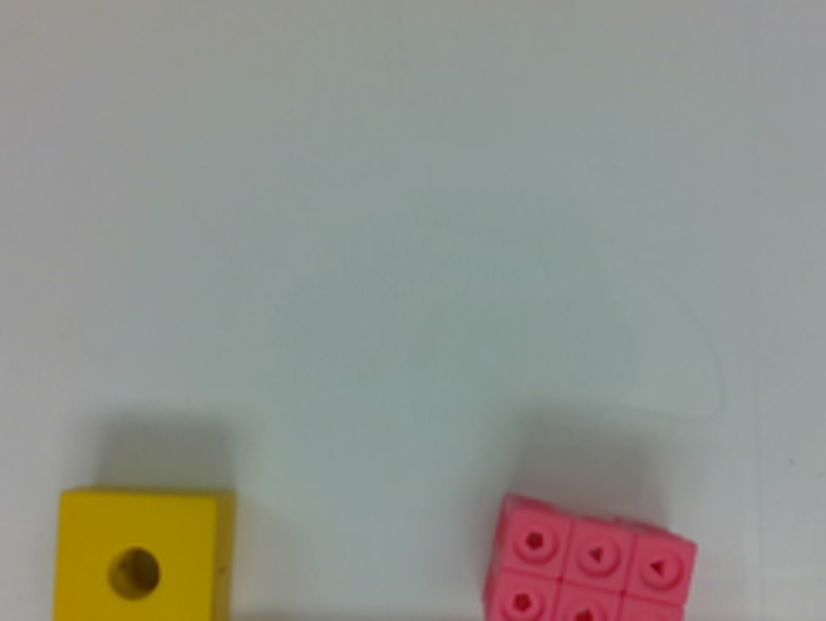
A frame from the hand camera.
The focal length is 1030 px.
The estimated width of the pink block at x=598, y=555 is 2 centimetres.
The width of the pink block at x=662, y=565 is 2 centimetres.
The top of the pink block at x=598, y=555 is 4 centimetres above the table.
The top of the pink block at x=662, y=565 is 4 centimetres above the table.
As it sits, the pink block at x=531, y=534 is 4 centimetres tall.
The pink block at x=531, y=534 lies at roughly 32 centimetres from the camera.
